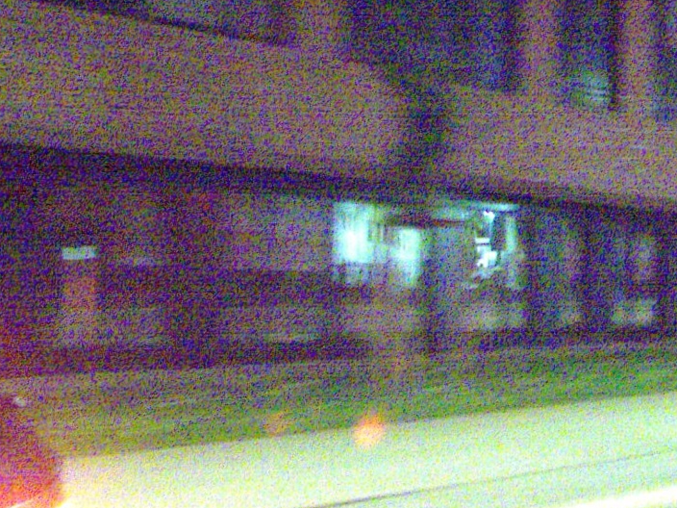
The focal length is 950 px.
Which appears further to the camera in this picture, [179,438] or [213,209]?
[213,209]

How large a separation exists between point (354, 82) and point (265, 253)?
4.14 m

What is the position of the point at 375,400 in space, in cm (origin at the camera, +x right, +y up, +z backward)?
(41, -151, -1037)

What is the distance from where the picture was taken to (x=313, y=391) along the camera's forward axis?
10.8m

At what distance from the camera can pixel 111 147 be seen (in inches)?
548

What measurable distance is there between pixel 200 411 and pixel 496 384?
12.2 ft

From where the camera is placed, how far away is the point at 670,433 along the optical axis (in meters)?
8.19

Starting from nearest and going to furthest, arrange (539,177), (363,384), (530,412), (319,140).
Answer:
1. (530,412)
2. (363,384)
3. (319,140)
4. (539,177)

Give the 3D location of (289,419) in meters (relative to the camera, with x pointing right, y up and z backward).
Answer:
(-0.44, -1.53, -9.48)

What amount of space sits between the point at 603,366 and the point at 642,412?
12.2ft

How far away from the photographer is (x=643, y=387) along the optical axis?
11.7 metres

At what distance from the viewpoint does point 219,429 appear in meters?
9.12

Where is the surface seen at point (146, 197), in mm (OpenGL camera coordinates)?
(-2944, 844, -16159)

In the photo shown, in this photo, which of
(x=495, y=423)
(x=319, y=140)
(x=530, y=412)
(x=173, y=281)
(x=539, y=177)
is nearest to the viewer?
(x=495, y=423)

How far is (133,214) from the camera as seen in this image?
1599 cm

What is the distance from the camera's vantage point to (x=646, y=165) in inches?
678

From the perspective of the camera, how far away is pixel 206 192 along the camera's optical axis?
1487 centimetres

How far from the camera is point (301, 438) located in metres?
8.62

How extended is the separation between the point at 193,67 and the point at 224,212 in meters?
2.77

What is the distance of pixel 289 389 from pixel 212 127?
3.83 meters

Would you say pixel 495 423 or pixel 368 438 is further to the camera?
pixel 495 423

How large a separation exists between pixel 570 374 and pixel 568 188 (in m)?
5.81

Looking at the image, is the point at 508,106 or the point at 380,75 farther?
the point at 508,106
